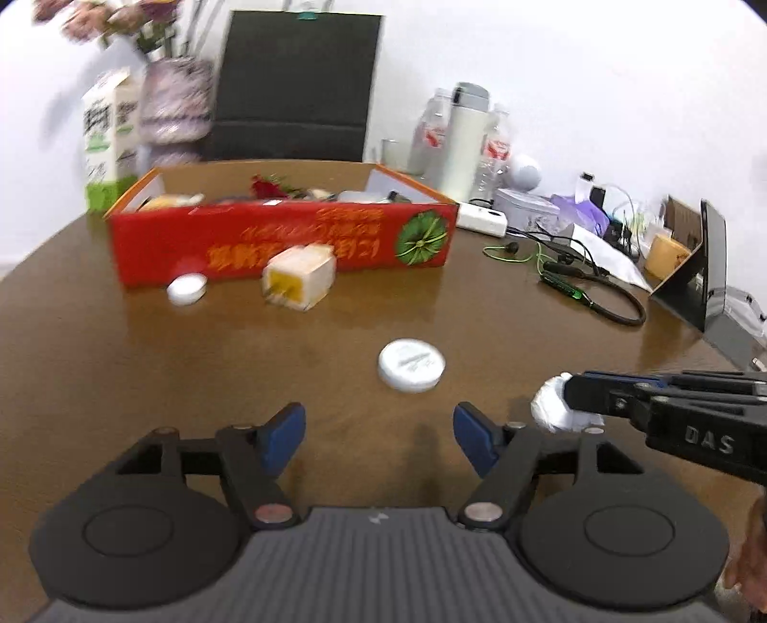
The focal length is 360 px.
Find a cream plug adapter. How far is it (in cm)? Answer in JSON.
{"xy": [298, 277], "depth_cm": 25.6}
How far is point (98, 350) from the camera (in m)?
0.192
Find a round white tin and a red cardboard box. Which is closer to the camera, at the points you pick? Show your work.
Round white tin: pixel (411, 365), depth ≈ 21.9 cm
Red cardboard box: pixel (283, 240), depth ≈ 29.0 cm
Comparison: 21.9 < 29.0
Closer to the camera: round white tin
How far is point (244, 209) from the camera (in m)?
0.262
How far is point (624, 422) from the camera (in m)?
0.210
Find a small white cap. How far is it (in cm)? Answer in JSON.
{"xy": [187, 289], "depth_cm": 25.5}
